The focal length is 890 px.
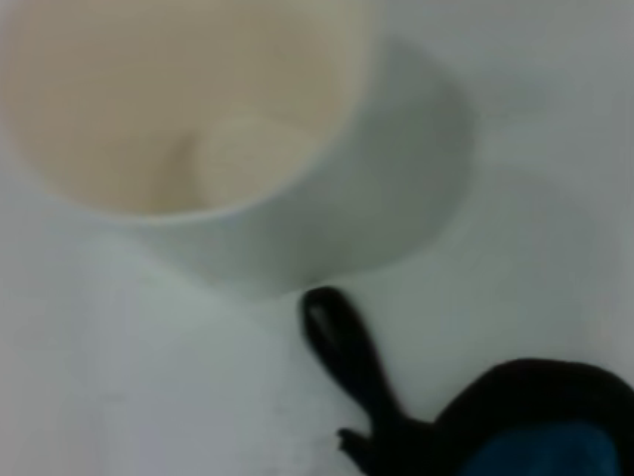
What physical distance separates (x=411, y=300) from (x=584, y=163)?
0.199 feet

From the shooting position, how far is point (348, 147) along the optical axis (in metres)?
0.25

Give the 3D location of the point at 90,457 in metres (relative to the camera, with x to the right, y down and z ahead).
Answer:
(-0.058, 0.056, 0.230)

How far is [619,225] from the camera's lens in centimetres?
23.6

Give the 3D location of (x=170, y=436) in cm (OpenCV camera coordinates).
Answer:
(-3.8, 5.1, 23.0)

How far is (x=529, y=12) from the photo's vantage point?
260mm

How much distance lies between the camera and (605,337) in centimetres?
22.6

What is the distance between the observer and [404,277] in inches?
9.35

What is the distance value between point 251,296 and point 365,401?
4.2 cm

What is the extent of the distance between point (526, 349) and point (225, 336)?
0.08 m

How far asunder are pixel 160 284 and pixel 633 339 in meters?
0.12

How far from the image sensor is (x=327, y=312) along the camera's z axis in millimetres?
236

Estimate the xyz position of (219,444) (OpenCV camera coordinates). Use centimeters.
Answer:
(-2.5, 5.3, 22.8)

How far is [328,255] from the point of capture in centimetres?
24.2

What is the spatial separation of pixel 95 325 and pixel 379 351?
0.08 meters

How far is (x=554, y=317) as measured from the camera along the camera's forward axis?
0.23 metres

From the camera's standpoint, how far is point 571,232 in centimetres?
23.6

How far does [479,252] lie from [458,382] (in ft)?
0.12
